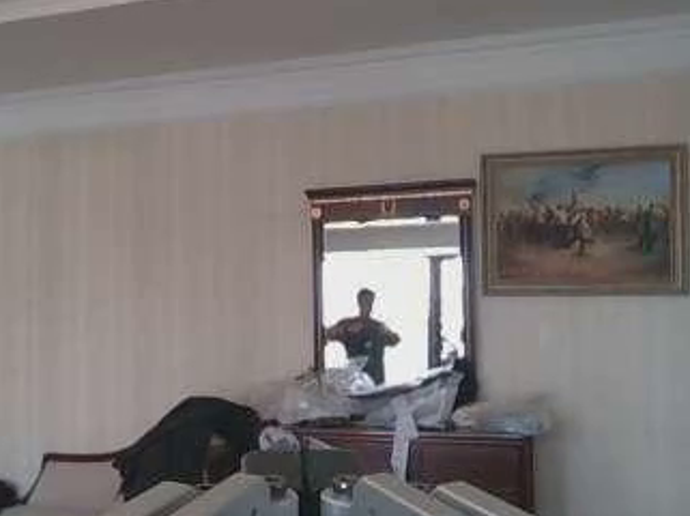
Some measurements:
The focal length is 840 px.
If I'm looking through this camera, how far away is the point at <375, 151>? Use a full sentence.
As far as I can tell, the point at <375, 151> is 3.88 m from the camera.
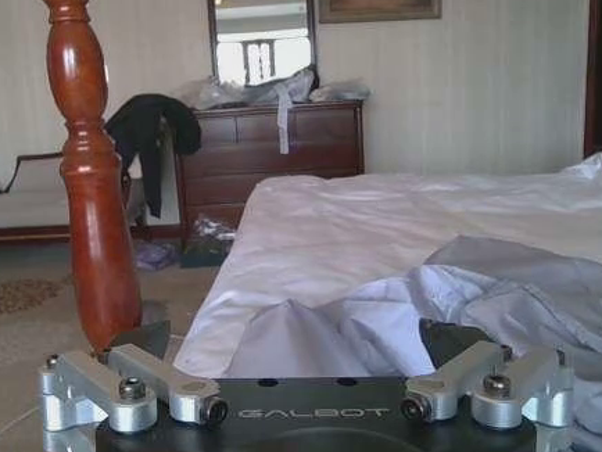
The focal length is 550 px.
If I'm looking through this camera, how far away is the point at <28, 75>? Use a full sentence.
As far as I can tell, the point at <28, 75> is 3.66 m from the camera.
